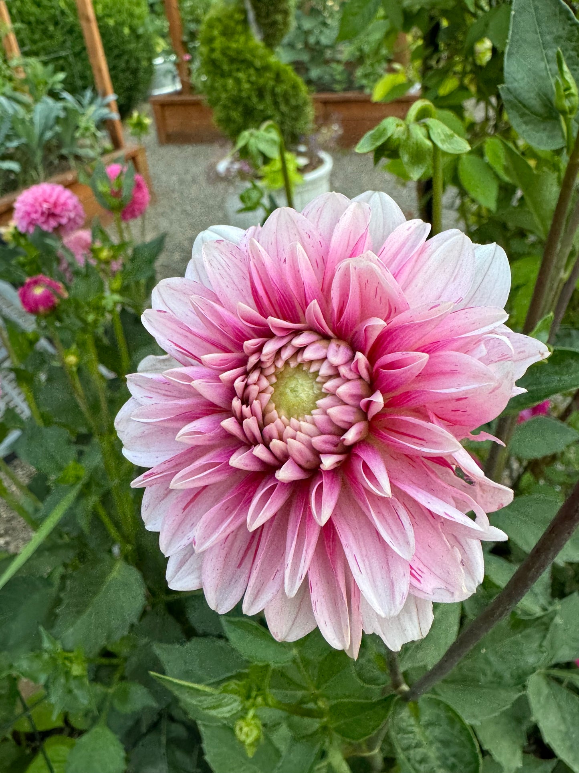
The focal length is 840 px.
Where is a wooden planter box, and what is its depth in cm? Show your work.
Pixel: (327, 110)
Opposite edges: (156, 119), (406, 110)
Size in pixels = √((406 - 156)² + (119 - 110)²) = 250 px
True size ≈ 136.5 cm
Distance from the camera = focal length · true size / size in pixels = 840 · 136.5 / 250 = 458.6 cm
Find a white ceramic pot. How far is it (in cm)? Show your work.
Pixel: (299, 194)
Opposite edges: (227, 216), (330, 172)
Size in pixels = √((330 - 227)² + (216 - 172)²) = 112 px
True size ≈ 44.0 cm
Distance from the camera = focal length · true size / size in pixels = 840 · 44.0 / 112 = 330.0 cm
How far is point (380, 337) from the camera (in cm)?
68.6
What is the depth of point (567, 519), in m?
0.558
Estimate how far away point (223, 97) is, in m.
3.278
